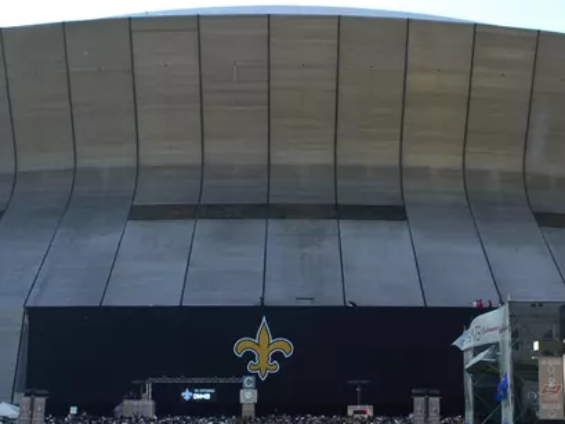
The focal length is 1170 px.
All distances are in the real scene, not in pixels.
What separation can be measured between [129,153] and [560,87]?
55.3ft

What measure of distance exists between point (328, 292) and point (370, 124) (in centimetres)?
802

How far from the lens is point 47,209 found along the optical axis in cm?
4480

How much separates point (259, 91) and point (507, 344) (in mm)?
19510

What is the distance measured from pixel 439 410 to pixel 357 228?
27.0 feet

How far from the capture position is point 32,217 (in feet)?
146

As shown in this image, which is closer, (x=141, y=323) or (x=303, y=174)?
(x=141, y=323)

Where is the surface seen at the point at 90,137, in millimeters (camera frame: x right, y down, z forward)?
(-7374, -2869, 45447)

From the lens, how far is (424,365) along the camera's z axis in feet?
123

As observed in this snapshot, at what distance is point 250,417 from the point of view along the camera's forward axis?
36.8 metres

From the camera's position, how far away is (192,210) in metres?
44.0

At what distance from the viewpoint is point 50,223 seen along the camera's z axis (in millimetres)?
44094

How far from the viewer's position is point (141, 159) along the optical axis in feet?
149

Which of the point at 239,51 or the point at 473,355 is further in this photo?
the point at 239,51

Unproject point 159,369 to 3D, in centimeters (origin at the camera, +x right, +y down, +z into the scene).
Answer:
(-393, 505, 3771)

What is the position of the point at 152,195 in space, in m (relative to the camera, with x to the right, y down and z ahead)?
(-4.90, -0.63, 44.58)

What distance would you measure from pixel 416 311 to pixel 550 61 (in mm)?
12665

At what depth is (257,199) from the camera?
4430 centimetres

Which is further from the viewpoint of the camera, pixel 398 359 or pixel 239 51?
pixel 239 51

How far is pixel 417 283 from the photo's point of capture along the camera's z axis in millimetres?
40234

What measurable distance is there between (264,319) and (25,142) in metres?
13.8
